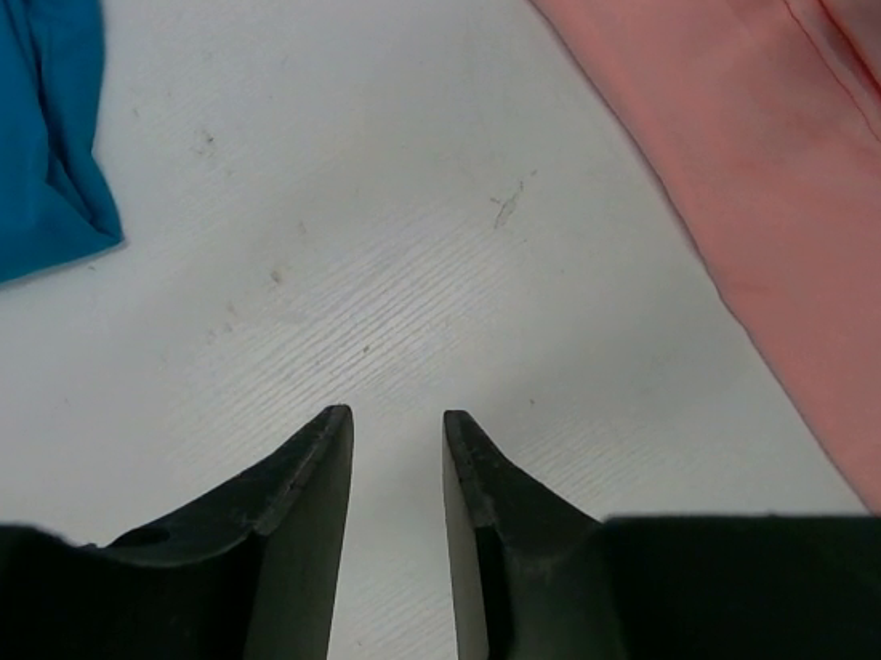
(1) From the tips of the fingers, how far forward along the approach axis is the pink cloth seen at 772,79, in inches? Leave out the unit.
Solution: 9.6
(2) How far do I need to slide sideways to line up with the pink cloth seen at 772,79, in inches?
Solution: right: 7.7
